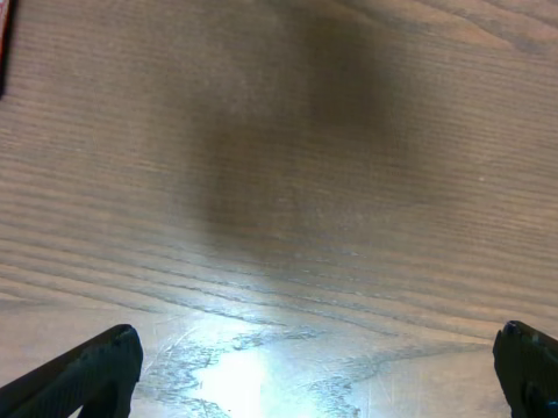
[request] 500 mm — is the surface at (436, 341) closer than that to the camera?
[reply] yes
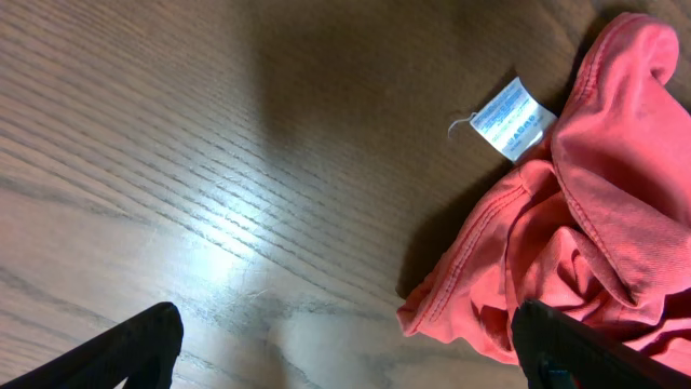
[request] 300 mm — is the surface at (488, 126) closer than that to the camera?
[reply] yes
